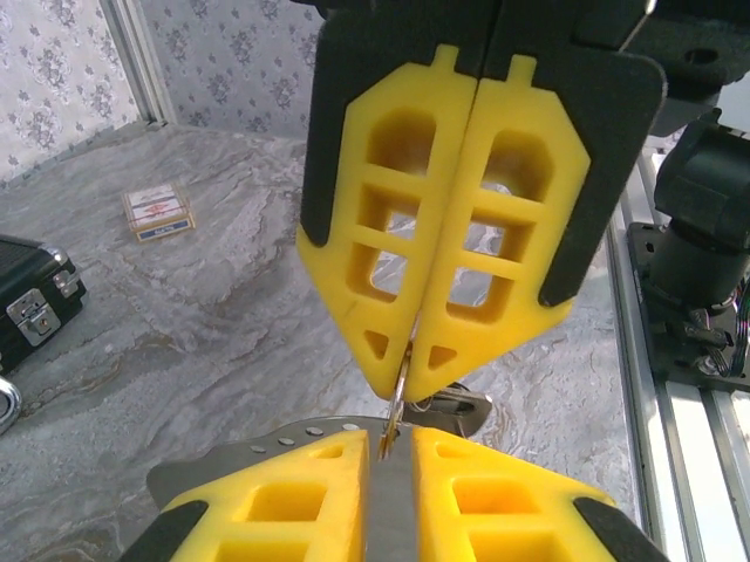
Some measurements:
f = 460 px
**How far does the TCP still need to travel forward to reach the level of the black case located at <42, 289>? No need to be exact. Write numbers in words.**
Twenty-four centimetres.

**How far must the arm move sideways so the gripper is aligned with the black case? No need to be exact. Write numbers in words.**
Left: twenty-six centimetres.

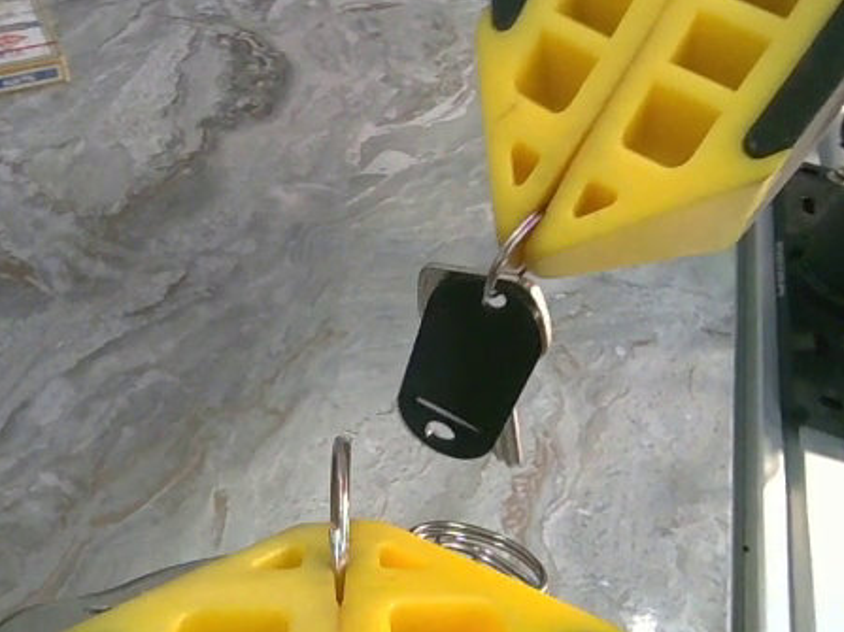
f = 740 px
**How far does the TCP still need to travel forward to reach the level of the key located at <476, 351>? No need to be exact. Write numbers in words.**
Four centimetres.

